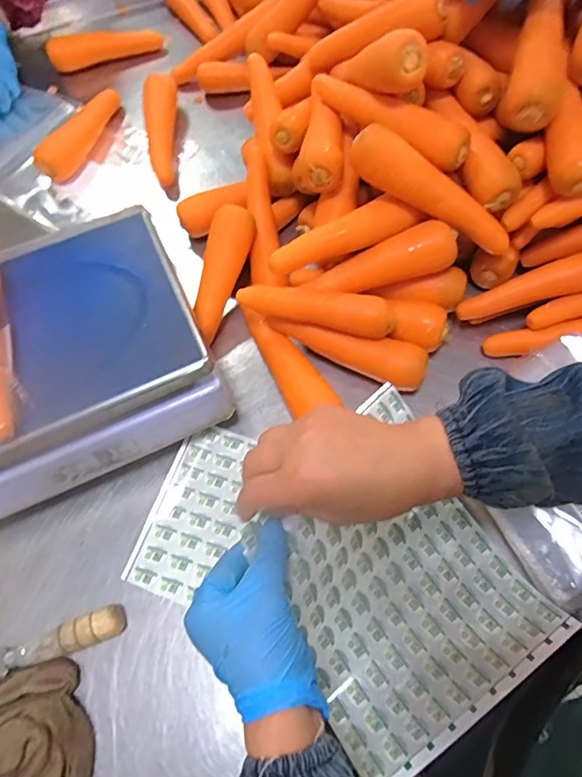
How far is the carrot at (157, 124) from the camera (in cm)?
69.3
